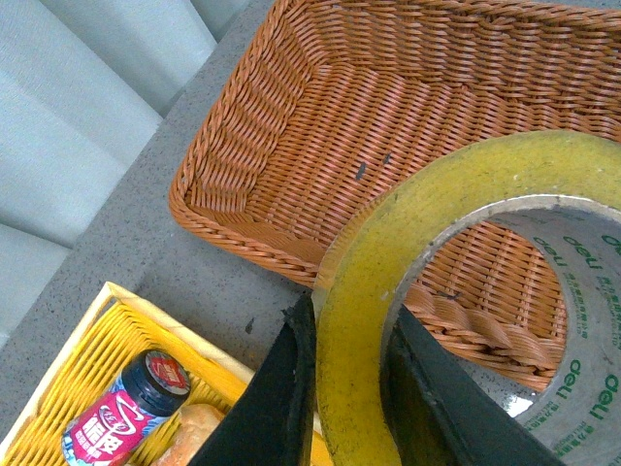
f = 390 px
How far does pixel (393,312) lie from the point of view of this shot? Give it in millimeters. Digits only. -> 83
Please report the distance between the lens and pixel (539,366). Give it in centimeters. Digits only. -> 19.2
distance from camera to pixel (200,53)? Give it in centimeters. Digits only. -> 42.8
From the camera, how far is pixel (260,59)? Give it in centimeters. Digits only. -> 32.2
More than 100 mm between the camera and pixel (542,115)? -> Yes.
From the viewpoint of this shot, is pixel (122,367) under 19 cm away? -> No.
